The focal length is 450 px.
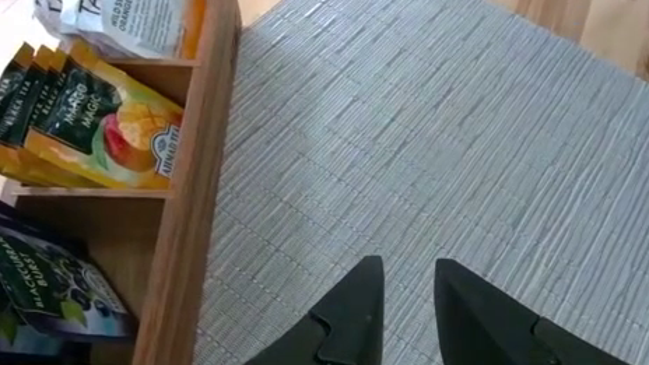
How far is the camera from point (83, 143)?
216 mm

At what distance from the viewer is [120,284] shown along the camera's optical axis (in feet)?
0.764

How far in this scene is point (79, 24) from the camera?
0.769 ft

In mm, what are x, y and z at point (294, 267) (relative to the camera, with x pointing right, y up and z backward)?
(-16, -46, -246)

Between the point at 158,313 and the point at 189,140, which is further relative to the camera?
the point at 189,140

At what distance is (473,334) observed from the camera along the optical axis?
0.244 feet

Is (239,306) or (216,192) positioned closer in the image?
(239,306)

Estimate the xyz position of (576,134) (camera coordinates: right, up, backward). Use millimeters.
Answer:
(166, 32, -283)

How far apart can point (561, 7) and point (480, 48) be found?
0.086m

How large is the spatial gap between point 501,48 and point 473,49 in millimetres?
21

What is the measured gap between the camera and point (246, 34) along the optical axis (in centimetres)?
32.8

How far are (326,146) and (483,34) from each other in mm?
151

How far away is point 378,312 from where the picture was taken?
0.079 m

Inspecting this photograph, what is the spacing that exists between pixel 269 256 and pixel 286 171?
0.054m

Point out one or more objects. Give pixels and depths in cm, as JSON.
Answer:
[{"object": "wooden tray", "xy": [197, 157], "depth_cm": 23.8}]

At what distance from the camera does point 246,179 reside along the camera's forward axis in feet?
0.894

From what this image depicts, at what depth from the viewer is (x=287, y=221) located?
0.849 feet

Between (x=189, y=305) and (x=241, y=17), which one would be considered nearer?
(x=189, y=305)
